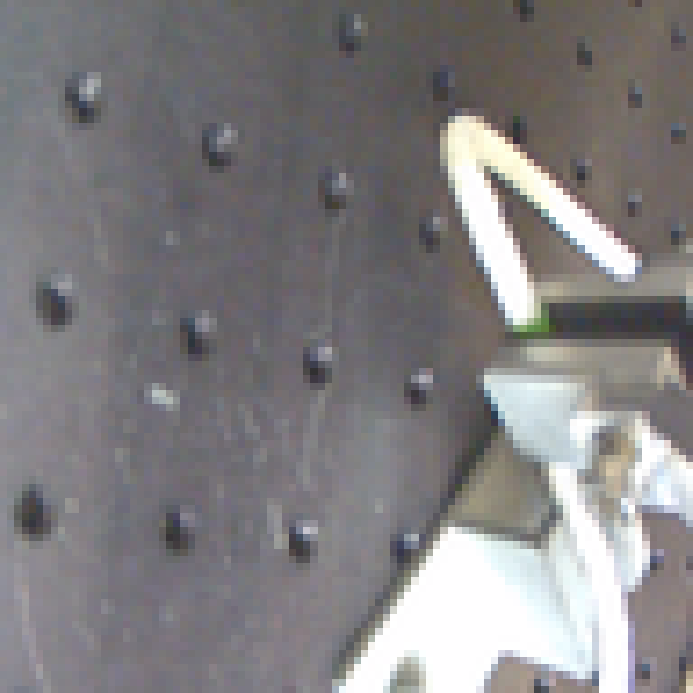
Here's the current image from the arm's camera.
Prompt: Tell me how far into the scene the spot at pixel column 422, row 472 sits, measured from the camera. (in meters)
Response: Approx. 0.150 m

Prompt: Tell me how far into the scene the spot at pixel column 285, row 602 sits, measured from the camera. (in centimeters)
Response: Approx. 13.1 cm

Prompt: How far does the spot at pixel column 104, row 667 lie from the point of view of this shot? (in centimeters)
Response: Approx. 11.1 cm

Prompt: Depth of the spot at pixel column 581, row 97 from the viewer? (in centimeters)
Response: Approx. 18.4 cm

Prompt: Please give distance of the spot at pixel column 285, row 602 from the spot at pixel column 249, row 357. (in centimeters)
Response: Approx. 3.3 cm

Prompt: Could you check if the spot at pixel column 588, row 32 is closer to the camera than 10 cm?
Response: No

